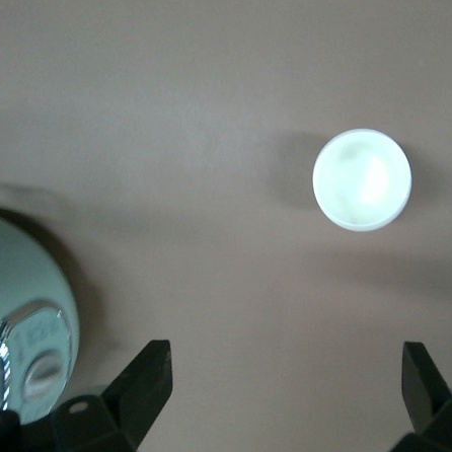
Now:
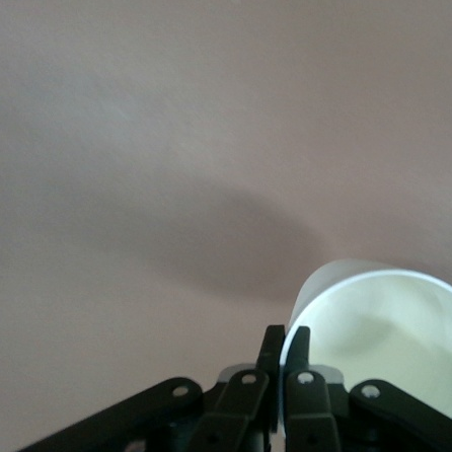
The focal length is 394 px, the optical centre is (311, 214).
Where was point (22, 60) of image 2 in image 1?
[280, 136]
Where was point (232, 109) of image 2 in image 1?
[431, 139]
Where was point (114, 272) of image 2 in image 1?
[364, 268]
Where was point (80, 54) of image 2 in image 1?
[318, 123]
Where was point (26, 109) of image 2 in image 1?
[287, 169]
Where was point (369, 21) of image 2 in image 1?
out of view
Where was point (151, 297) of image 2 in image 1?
[393, 280]
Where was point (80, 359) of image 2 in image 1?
[349, 332]
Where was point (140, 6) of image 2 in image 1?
[354, 82]
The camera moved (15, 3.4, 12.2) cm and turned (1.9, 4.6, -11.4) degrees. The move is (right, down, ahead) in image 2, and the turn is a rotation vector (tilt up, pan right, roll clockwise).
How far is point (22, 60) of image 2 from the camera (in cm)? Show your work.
Same point in image 1: (280, 136)
Lens distortion: small
With the camera's turn undone = (280, 136) rotated by (-1.9, -4.6, 11.4) degrees = (263, 141)
Parallax in x = 263 - 22 = 241 px
Pixels from centre = 263 - 311 = -48 px
Depth = (focal length × move right - pixels from centre × move ahead) / parallax = (394 × 15 - (-48) × 12.2) / 241 = (5910 - (-585.6)) / 241 = 6495.6 / 241 = 27.0 cm
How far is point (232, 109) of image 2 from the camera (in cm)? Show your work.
Same point in image 1: (431, 139)
Lens distortion: small
With the camera's turn undone = (431, 139) rotated by (-1.9, -4.6, 11.4) degrees = (408, 175)
Parallax in x = 408 - 232 = 176 px
Pixels from centre = 408 - 311 = 97 px
Depth = (focal length × move right - pixels from centre × move ahead) / parallax = (394 × 15 - 97 × 12.2) / 176 = (5910 - 1183.4) / 176 = 4726.6 / 176 = 26.9 cm
